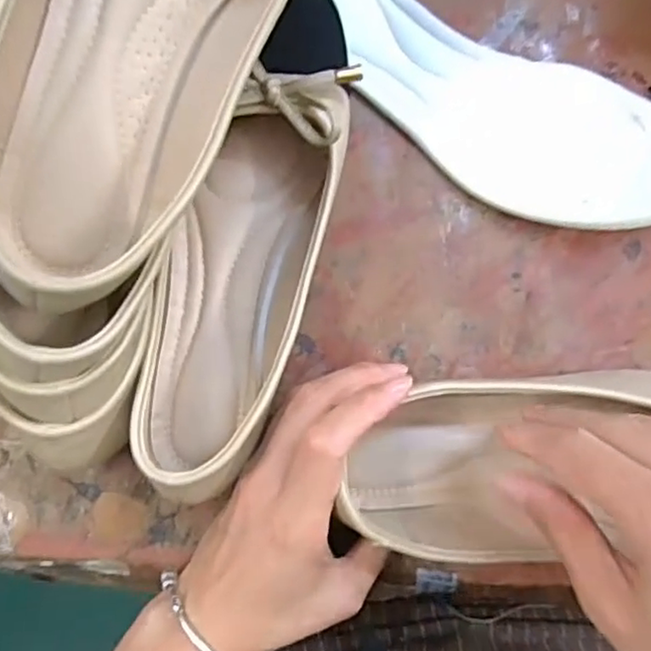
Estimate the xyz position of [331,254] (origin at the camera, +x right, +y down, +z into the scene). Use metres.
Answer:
(0.003, -0.036, 0.334)

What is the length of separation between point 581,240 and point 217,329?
0.19 metres

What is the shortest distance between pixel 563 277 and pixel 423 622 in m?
0.21

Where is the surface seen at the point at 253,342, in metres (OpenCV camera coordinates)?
(-0.036, 0.008, 0.318)

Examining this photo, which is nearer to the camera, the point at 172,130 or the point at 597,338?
the point at 172,130

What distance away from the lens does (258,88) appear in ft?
0.97

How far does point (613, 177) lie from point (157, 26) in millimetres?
213

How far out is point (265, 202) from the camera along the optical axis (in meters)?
0.33

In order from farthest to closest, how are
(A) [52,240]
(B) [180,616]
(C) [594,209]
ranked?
(C) [594,209], (B) [180,616], (A) [52,240]

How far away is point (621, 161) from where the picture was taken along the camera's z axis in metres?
0.32

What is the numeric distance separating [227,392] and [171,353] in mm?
34

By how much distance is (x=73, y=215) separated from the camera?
9.72 inches

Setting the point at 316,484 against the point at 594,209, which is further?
the point at 594,209

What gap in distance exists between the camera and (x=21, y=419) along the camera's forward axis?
0.26 m

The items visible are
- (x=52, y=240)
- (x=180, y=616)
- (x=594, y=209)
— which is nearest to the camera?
(x=52, y=240)

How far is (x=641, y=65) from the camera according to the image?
341mm

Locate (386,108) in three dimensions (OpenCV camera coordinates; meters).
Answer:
(0.030, -0.110, 0.336)

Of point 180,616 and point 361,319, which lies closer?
point 180,616

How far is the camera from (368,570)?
0.960 ft

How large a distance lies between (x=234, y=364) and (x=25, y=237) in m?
0.12

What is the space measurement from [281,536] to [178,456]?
0.07 metres

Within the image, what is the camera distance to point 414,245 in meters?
0.34

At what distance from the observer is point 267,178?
1.068 feet
